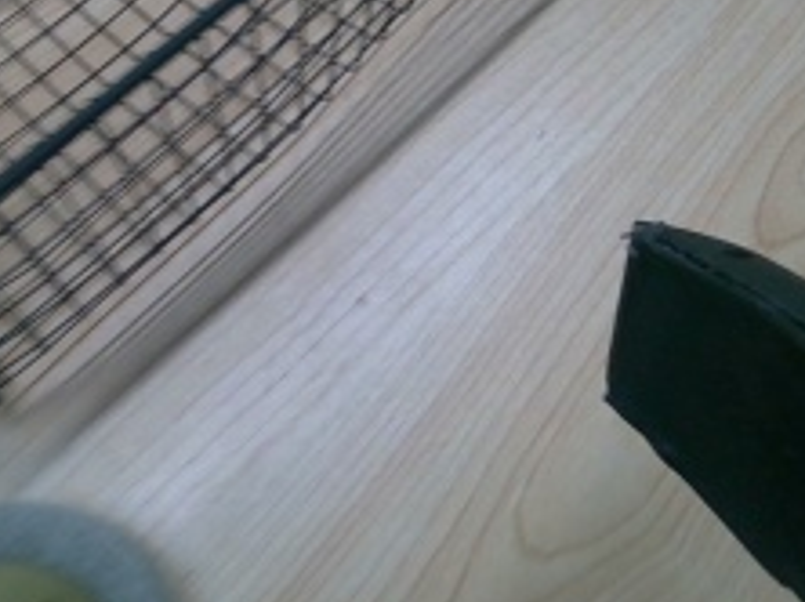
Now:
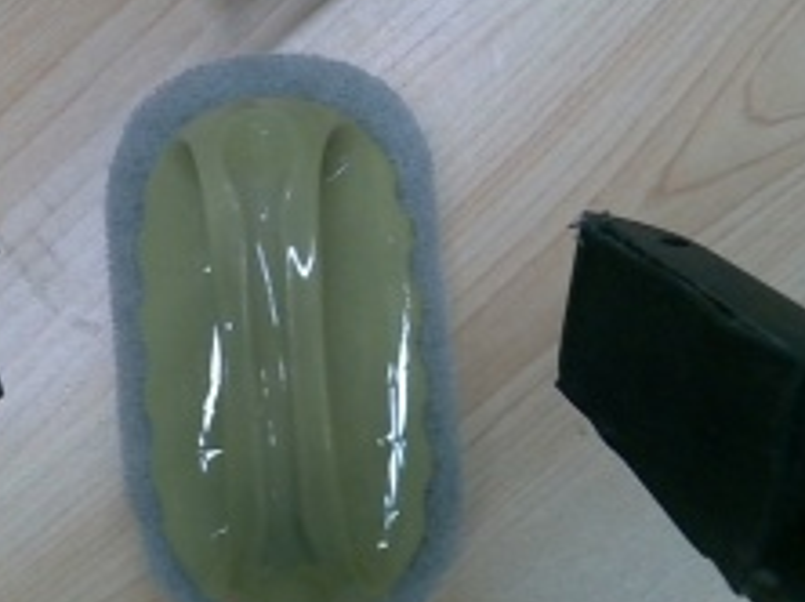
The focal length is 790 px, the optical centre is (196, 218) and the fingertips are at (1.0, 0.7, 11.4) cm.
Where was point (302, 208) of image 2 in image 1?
out of view
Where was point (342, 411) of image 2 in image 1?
out of view
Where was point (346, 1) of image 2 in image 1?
[105, 428]
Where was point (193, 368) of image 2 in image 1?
out of view
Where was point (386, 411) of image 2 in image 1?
out of view
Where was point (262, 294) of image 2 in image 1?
out of view
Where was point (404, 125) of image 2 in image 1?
[136, 583]
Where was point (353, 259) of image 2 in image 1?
out of view
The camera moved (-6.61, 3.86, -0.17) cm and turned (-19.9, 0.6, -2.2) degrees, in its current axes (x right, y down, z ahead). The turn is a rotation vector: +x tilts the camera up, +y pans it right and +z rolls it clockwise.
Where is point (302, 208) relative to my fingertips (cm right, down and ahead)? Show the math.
In image 1: out of view, so can't triangulate
Depth by eye ≈ 15.7 cm
Right of the camera = (x − centre x) × depth / focal length = (302 − 196) × 15.7 / 790 = 2.1 cm
Down from the camera = (y − centre y) × depth / focal length = (208 − 218) × 15.7 / 790 = -0.2 cm
From the fingertips = (right, down, depth) − fingertips = (2.1, -0.2, 15.7) − (1.0, 0.7, 11.4) = (1.1, -0.9, 4.3) cm
Between the fingers? no
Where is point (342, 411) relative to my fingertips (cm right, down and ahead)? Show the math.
In image 1: out of view, so can't triangulate
Depth by eye ≈ 15.7 cm
Right of the camera = (x − centre x) × depth / focal length = (342 − 196) × 15.7 / 790 = 2.9 cm
Down from the camera = (y − centre y) × depth / focal length = (411 − 218) × 15.7 / 790 = 3.8 cm
From the fingertips = (right, down, depth) − fingertips = (2.9, 3.8, 15.7) − (1.0, 0.7, 11.4) = (1.9, 3.1, 4.3) cm
Between the fingers? no
